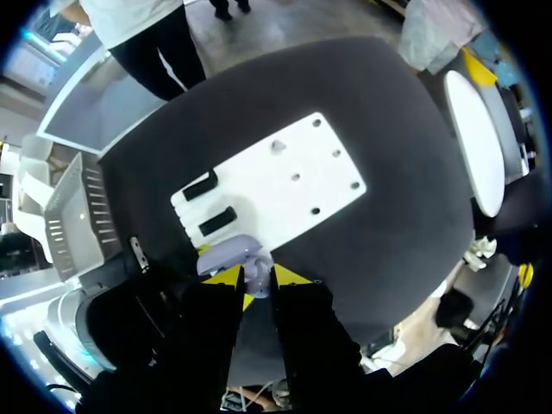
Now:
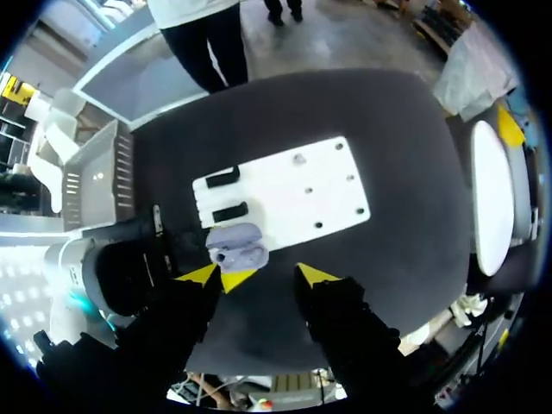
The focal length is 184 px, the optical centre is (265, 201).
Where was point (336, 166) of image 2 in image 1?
[318, 143]
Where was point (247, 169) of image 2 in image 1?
[224, 170]
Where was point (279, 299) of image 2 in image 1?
hidden
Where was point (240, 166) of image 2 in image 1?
[215, 168]
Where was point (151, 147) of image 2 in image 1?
[121, 173]
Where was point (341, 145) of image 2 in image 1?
[319, 121]
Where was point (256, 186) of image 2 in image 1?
[239, 186]
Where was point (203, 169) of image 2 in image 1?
[178, 182]
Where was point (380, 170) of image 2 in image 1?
[365, 138]
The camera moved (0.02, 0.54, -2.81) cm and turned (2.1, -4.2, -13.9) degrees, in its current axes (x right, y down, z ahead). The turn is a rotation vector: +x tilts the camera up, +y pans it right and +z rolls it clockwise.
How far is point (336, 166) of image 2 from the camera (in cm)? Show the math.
Same point in image 1: (318, 143)
Lens distortion: too large to triangulate
Depth by eye ≈ 29.9 cm
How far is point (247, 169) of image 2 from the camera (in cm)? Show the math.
Same point in image 1: (224, 170)
Lens distortion: small
Without the rotation = (224, 170) rotated by (-2.1, 4.2, 13.9) degrees = (246, 170)
Shift in x = 246 − 247 = -1 px, too small to triangulate
Depth by eye ≈ 31.4 cm
